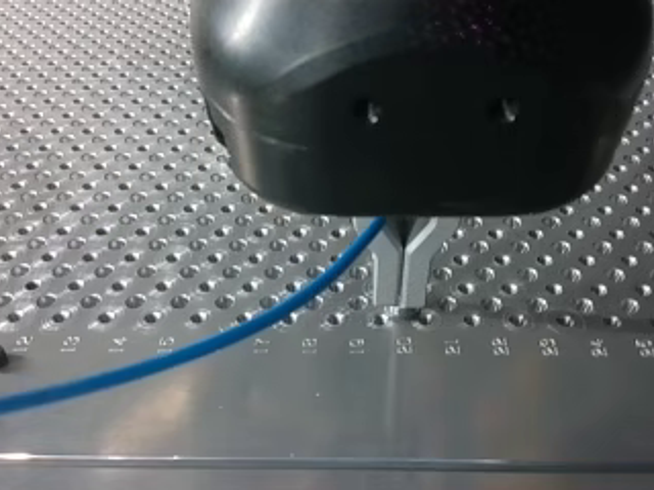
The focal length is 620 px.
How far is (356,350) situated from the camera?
25.7 centimetres

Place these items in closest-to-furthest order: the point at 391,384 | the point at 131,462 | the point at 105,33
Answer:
the point at 131,462
the point at 391,384
the point at 105,33

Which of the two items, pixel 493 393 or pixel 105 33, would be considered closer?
pixel 493 393

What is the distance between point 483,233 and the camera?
0.313 meters

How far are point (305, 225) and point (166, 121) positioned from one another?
14.5cm

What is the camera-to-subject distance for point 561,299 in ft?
0.904

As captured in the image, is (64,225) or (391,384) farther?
(64,225)

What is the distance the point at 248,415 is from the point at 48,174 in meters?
0.214

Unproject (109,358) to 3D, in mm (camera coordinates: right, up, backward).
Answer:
(-89, -47, -258)

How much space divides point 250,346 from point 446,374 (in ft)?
0.268

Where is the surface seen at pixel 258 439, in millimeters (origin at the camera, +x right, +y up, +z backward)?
(-25, -71, -225)

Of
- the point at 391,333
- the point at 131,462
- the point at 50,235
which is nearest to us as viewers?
the point at 131,462

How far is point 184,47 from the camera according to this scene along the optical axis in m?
0.498

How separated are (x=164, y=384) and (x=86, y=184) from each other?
0.158m

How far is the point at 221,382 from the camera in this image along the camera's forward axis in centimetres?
24.6

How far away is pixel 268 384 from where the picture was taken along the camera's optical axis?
9.61 inches

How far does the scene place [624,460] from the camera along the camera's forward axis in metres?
0.214

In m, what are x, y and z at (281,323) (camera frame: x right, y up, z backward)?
(-0.020, -0.034, -0.270)

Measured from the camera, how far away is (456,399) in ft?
0.774

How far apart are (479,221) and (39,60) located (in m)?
0.361

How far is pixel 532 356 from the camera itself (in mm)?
251

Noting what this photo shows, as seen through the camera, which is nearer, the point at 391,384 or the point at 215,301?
the point at 391,384

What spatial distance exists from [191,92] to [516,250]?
25.4 cm
